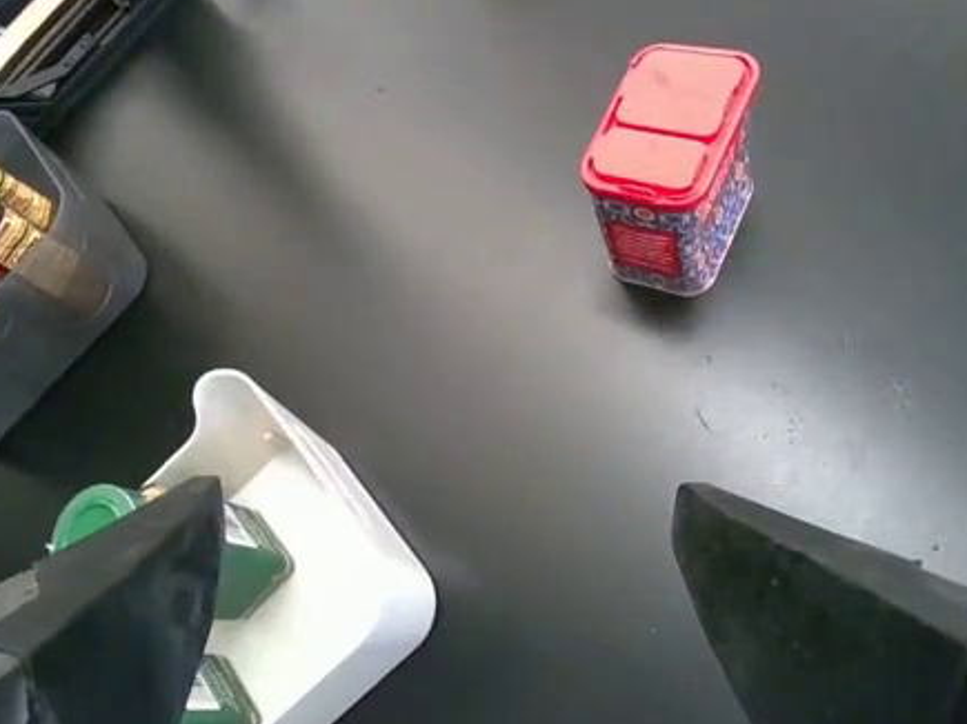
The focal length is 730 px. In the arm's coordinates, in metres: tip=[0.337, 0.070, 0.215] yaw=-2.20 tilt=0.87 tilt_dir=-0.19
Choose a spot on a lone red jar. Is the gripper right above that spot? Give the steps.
Lone red jar: at (672, 163)
Going straight down, the gripper lands at: (662, 624)
Offset right in the picture ≈ 0.037 m
Offset up in the picture ≈ 0.151 m
Picture right, in the arm's axes = (cos(yaw), sin(yaw)) = (cos(-2.20), sin(-2.20)) = (-0.589, -0.808)
Picture up, in the arm's axes = (-sin(yaw), cos(yaw)) = (0.808, -0.589)
Move = offset right × picture right + offset up × picture up = 0.037 × (-0.589, -0.808) + 0.151 × (0.808, -0.589) = (0.100, -0.119) m
New position = tip + move = (0.337, 0.070) + (0.100, -0.119) = (0.437, -0.049) m
Length of the move = √(0.100² + (-0.119)²) = 0.155 m
Lined up (within 0.02 m)? 0.155 ≥ 0.02, so no
